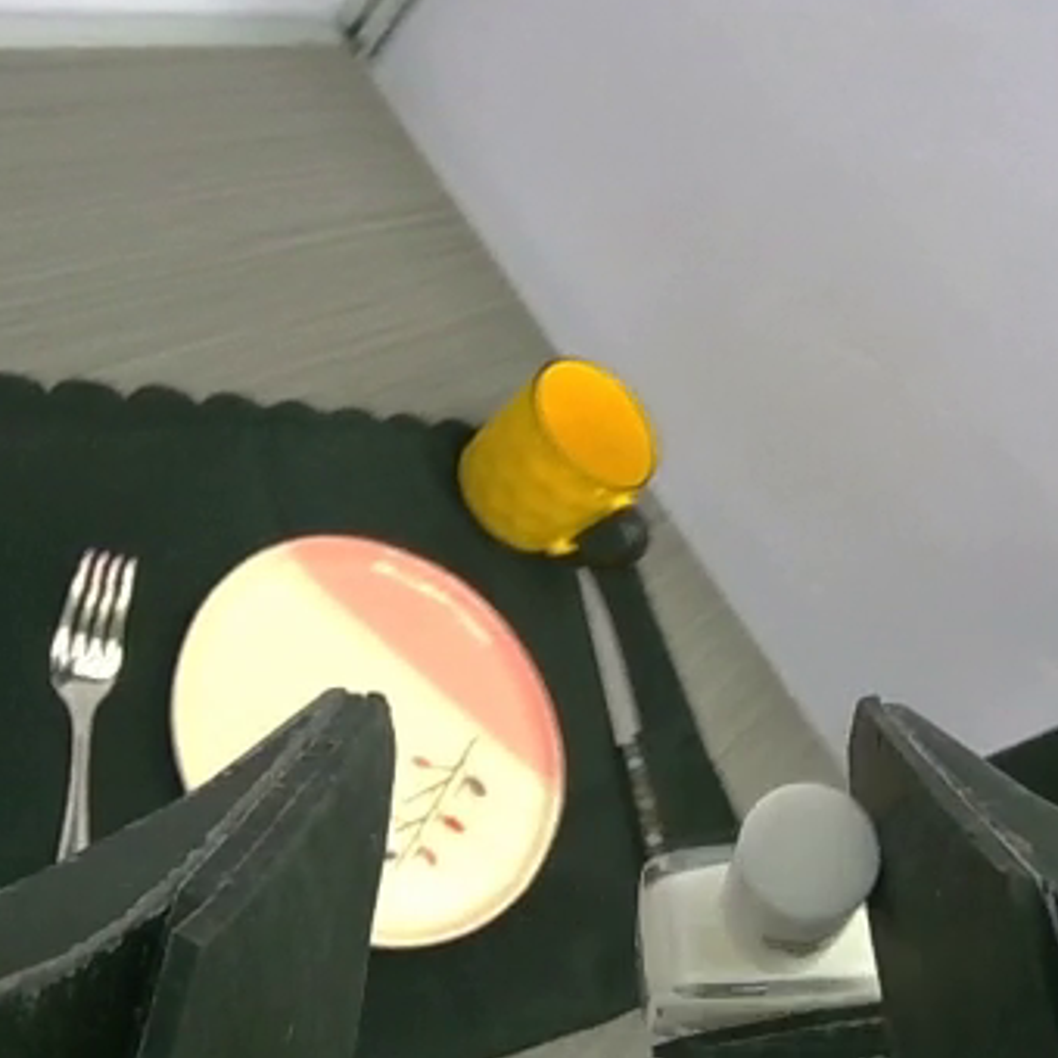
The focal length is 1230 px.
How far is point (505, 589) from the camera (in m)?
0.706
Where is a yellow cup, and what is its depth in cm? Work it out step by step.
Position in the image: (564, 452)
Opposite edges: (486, 529), (631, 393)
Span in pixels = √((631 − 486)² + (529 − 393)²) = 199 px
Actual span ≈ 11.6 cm
Distance = focal length × actual span ÷ span in pixels = 1230 × 11.6 ÷ 199 = 71.7 cm
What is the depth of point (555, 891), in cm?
62.5
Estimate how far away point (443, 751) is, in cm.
61.8
